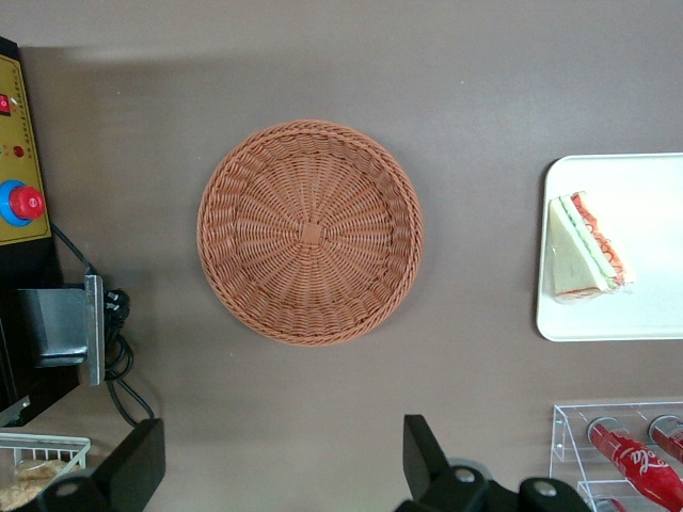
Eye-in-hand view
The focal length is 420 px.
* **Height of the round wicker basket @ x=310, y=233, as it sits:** 5 cm
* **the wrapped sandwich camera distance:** 50 cm
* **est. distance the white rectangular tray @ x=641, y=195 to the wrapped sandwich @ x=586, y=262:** 16 cm
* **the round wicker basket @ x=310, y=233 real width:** 29 cm
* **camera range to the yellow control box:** 51 cm
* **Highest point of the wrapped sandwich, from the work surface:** 10 cm
